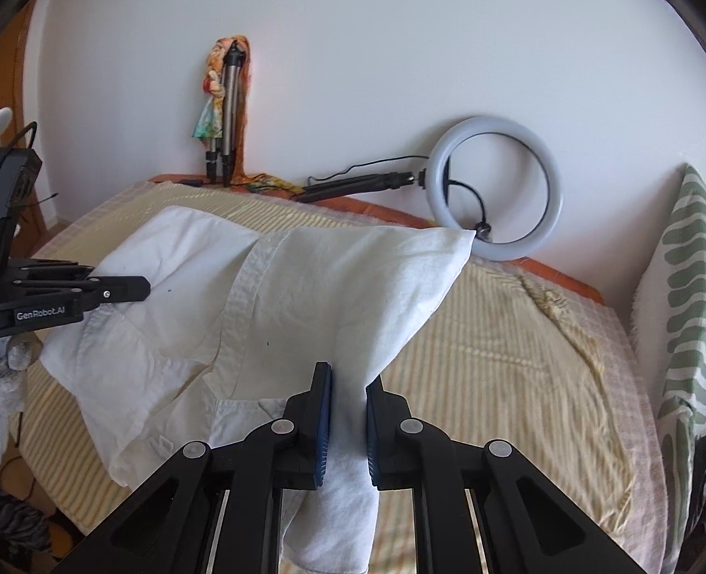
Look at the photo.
How much further from the lens than point (496, 426) is point (370, 196)? Answer in a sentence.
=> The distance from the camera to point (370, 196) minus the distance to point (496, 426) comes out to 32.3 centimetres.
From the camera, how far is point (261, 172)? Answer in a sentence.
=> The depth at point (261, 172) is 53.9 centimetres.
Point (527, 83) or point (550, 268): which one is farther away from the camera? Answer in a sentence.
=> Between point (527, 83) and point (550, 268), the one lying at greater depth is point (550, 268).
For this image, determine the depth of point (506, 267). Answer in a sentence.
=> In this image, the depth of point (506, 267) is roughly 43.0 centimetres.
Can you measure point (496, 426) to point (261, 172)? Answer in a sentence.
=> A straight line from point (496, 426) to point (261, 172) would be 57.9 centimetres long.
How much distance separates the camera from point (416, 61)? Answer in a sentence.
=> Point (416, 61) sits 35.6 centimetres from the camera.
Find the distance between point (527, 83) and point (550, 268). Answer in a sentence.
=> Taking depth into account, point (527, 83) and point (550, 268) are 36.3 centimetres apart.
